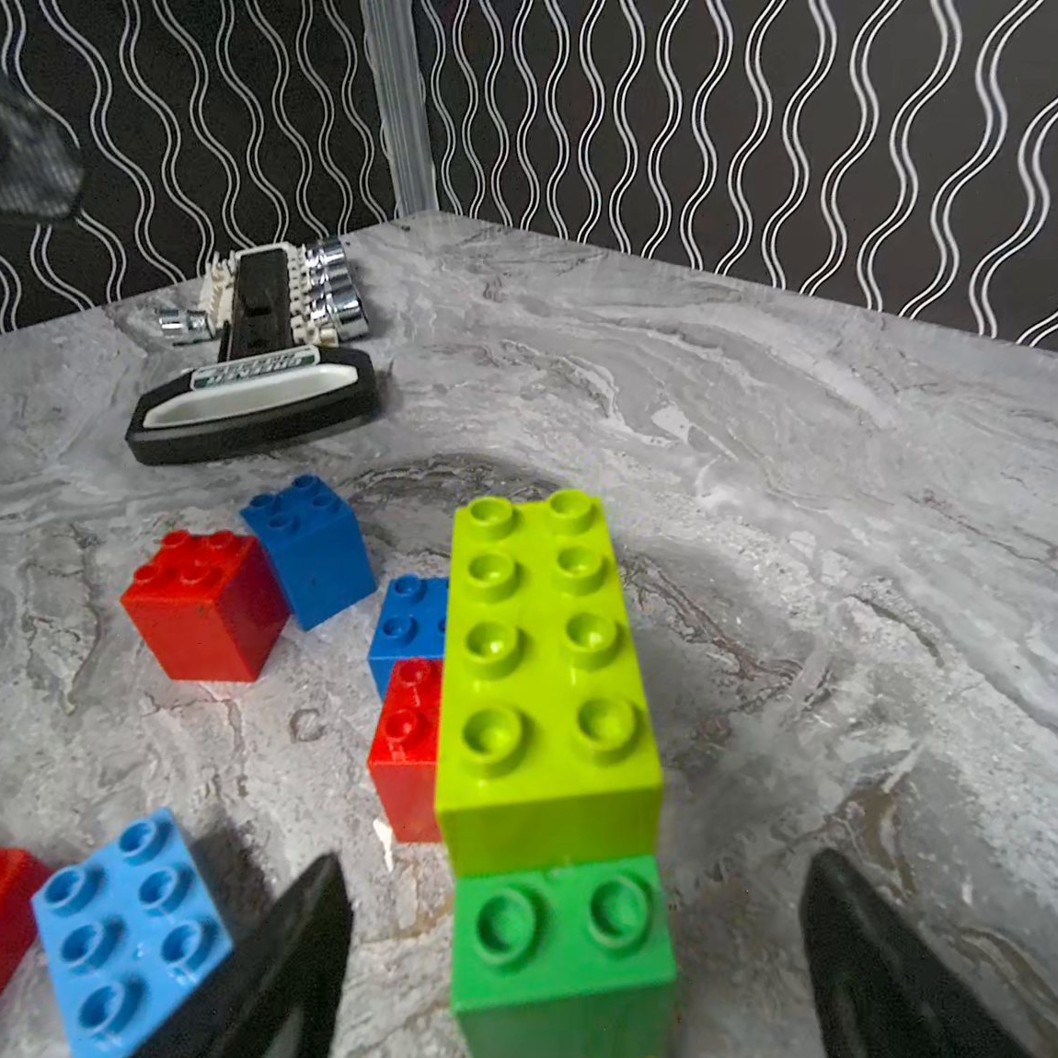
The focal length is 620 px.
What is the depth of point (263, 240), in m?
0.639
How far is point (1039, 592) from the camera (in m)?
0.245
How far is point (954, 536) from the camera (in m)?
0.271
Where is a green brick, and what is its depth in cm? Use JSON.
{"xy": [549, 776], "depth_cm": 8.6}
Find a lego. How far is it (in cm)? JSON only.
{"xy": [132, 929], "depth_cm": 14.4}
